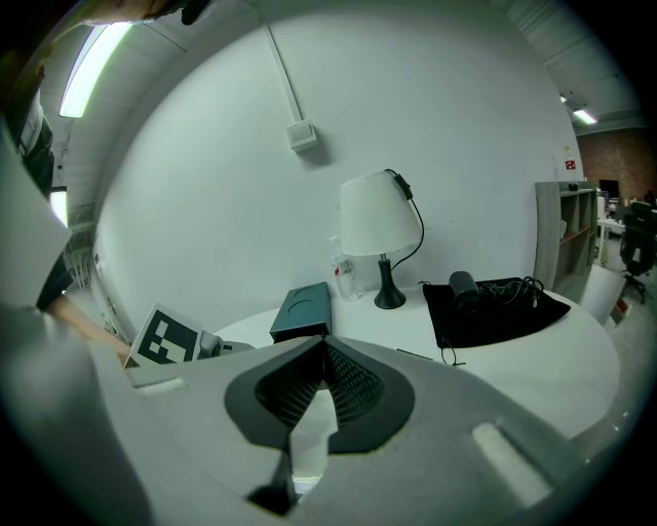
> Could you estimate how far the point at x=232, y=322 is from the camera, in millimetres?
716 millimetres
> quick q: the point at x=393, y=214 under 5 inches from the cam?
no
